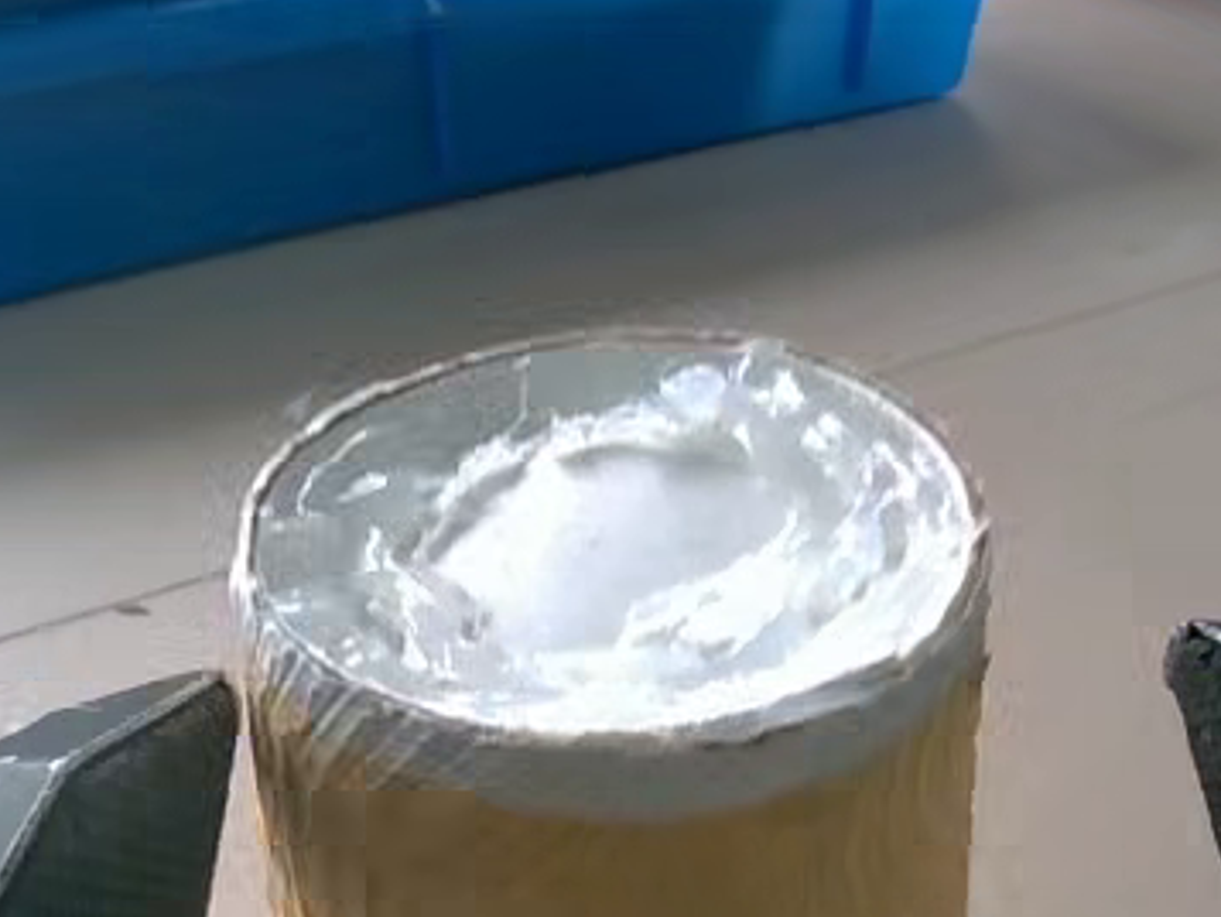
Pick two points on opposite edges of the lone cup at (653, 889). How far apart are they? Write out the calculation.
Actual span ≈ 5.5 cm
Opposite edges: (268, 889), (969, 889)
Apparent span = 969 − 268 = 701 px
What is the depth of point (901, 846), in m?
0.096
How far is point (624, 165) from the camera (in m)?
0.370
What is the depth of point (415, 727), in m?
0.081
